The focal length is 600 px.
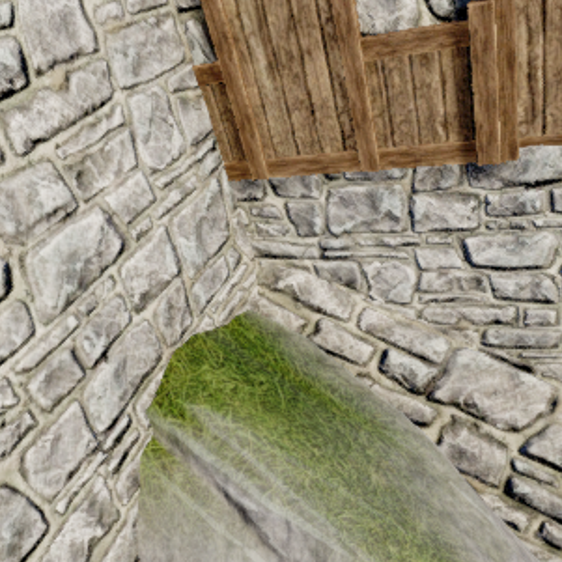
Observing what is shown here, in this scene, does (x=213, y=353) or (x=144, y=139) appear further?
(x=213, y=353)

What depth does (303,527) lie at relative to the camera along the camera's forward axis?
4.18 m

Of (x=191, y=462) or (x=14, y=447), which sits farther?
(x=191, y=462)

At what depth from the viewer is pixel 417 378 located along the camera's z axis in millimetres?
5735

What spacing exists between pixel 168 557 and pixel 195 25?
13.4ft

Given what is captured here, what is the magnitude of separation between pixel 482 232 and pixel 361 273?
3.91 ft

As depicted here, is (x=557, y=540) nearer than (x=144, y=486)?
No

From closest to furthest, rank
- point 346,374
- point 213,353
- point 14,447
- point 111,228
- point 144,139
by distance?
point 14,447
point 111,228
point 144,139
point 213,353
point 346,374

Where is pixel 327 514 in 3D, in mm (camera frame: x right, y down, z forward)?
(345, 1709, 4236)

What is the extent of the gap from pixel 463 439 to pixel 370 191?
8.94ft

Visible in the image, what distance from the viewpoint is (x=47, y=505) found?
3603 millimetres

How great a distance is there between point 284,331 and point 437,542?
2.37m

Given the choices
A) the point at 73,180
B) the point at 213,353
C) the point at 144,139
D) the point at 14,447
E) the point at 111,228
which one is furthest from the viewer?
the point at 213,353

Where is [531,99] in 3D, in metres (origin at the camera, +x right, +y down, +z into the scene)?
(1.77, -1.26, 4.22)

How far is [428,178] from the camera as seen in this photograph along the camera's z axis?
4.84m

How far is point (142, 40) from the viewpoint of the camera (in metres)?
4.49

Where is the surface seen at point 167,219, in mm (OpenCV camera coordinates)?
(-872, -461, 4713)

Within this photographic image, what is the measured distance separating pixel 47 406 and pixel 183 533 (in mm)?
1468

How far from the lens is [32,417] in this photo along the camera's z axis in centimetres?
352

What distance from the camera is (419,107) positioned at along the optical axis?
4.55m

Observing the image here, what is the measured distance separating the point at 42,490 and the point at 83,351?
870mm

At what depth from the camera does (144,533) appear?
4335 millimetres

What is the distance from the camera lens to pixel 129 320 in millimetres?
4303
